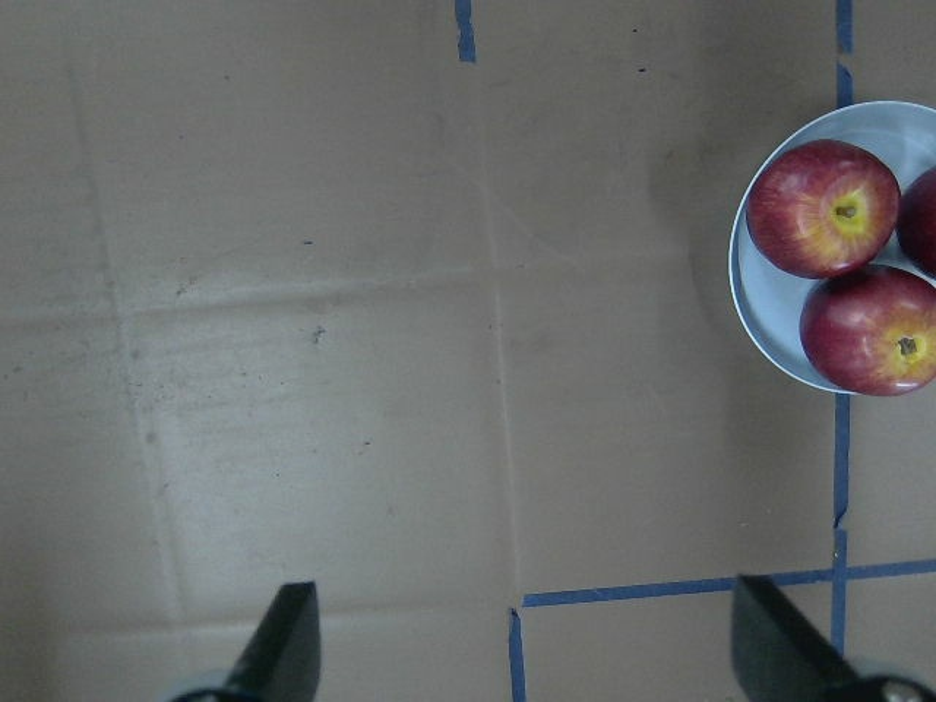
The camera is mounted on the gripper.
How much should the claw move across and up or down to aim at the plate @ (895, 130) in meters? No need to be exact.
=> right by 0.25, up by 0.17
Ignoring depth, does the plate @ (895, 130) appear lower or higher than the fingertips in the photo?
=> higher
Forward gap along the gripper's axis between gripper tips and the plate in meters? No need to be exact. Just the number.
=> 0.29
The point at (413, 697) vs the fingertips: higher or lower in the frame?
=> lower
